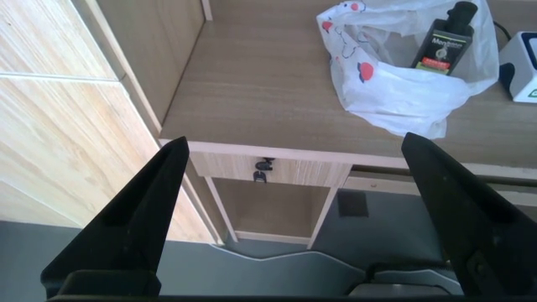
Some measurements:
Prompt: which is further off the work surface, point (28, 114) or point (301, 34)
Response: It's point (28, 114).

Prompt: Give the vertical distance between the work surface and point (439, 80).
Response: Its height is 9 cm.

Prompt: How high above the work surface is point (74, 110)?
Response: It's 4 cm up.

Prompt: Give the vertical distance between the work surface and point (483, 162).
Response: It's 0 cm up.

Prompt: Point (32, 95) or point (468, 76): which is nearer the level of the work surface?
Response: Point (468, 76) is lower.

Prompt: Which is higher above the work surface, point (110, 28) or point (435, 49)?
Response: Point (110, 28) is higher.

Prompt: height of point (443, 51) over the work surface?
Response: Its height is 7 cm.

